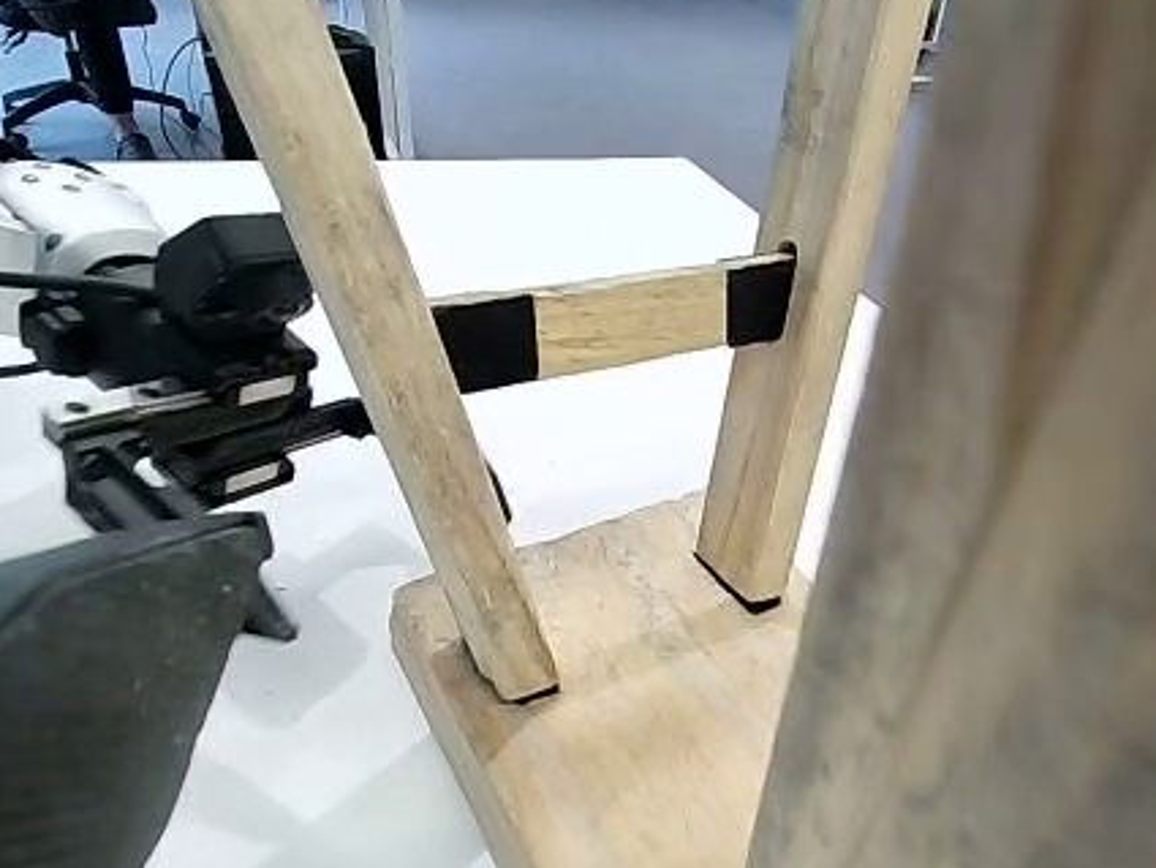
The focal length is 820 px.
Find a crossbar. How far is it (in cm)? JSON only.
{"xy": [621, 319], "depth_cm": 23.0}
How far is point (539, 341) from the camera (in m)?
0.222
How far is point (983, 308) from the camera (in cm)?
7.2
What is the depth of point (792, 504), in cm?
28.6
